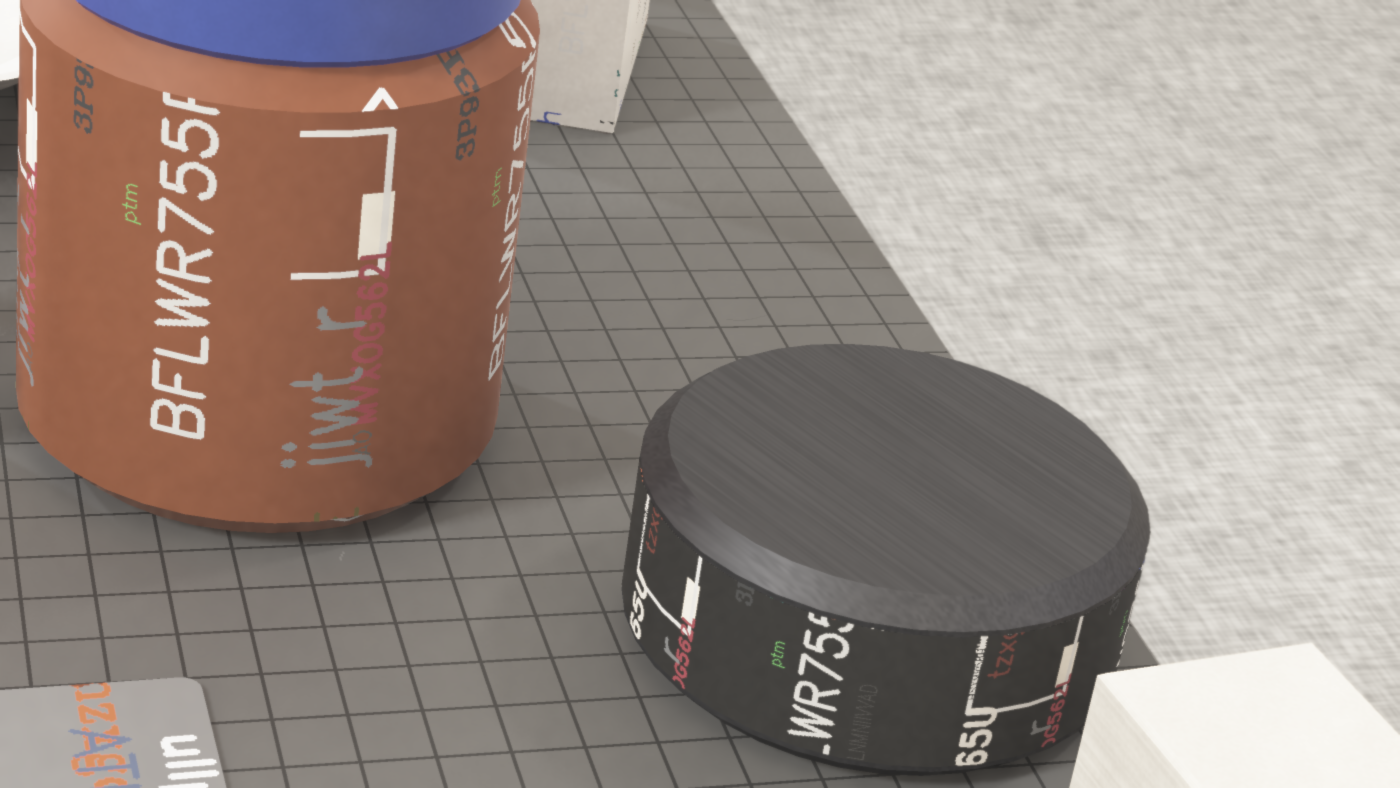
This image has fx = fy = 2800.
additional distance point column 1167, row 652 beyond point column 588, row 562 - 1502 mm
the can at column 882, row 558 z-depth - 435 mm
point column 37, row 324 observed depth - 474 mm
depth of point column 783, row 563 - 431 mm
viewer distance to point column 1054, row 698 - 444 mm
measured distance the can at column 882, row 558 to point column 37, row 324 - 151 mm
point column 786, row 641 range from camera - 432 mm
depth to point column 849, row 532 - 440 mm
